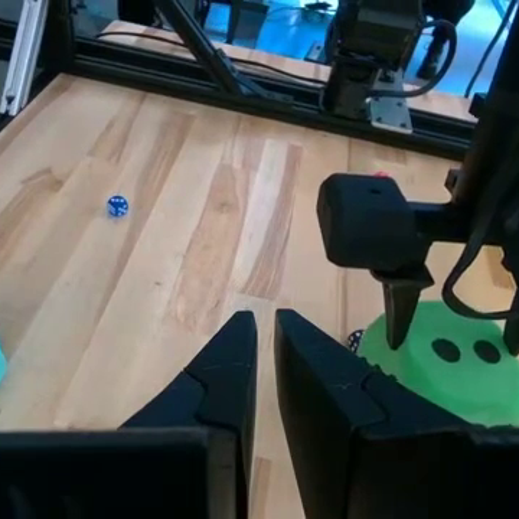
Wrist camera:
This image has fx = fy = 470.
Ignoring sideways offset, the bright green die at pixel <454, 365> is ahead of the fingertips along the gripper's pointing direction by 0.141m.
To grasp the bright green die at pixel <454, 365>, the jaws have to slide right.
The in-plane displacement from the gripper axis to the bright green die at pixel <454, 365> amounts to 0.123m to the right and 0.102m down.
